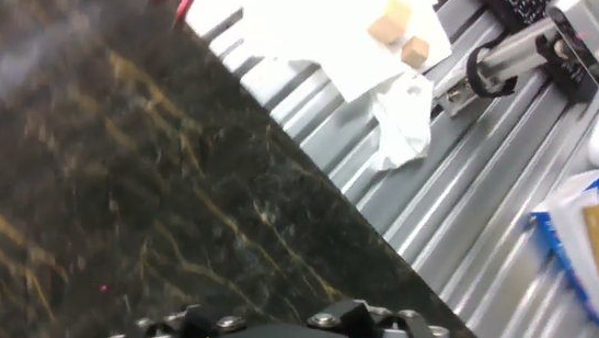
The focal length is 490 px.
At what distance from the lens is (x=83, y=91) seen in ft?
1.227

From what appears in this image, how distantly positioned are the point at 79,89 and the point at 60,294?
0.151 m

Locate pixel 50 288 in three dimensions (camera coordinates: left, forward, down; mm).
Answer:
(172, 339, 82)

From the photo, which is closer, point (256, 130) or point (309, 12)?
point (256, 130)

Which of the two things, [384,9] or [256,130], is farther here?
[384,9]

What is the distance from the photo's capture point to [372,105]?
0.483 meters

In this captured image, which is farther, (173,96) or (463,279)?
(463,279)

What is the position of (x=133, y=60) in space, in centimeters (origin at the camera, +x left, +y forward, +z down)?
(13.3, 39.4, -8.6)

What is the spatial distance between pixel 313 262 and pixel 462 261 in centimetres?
16.2

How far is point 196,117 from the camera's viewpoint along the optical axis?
16.01 inches

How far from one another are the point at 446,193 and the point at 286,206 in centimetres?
17.6

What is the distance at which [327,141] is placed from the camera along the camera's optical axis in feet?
1.495

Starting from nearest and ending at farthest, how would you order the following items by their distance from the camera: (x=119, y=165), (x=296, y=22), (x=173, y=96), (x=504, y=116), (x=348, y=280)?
(x=119, y=165) → (x=173, y=96) → (x=348, y=280) → (x=296, y=22) → (x=504, y=116)

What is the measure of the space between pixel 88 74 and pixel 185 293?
0.603ft

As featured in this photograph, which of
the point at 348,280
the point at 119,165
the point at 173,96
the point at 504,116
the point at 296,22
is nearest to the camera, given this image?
the point at 119,165

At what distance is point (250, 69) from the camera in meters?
0.438

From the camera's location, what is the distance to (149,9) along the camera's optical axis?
40.9 cm

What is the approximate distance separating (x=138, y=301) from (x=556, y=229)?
0.416 m

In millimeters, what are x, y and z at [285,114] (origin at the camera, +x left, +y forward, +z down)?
(13, 443, -49)

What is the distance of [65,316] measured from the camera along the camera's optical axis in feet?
1.112

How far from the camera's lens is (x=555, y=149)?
22.91 inches

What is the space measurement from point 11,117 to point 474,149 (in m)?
0.430

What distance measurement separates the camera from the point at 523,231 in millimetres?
533
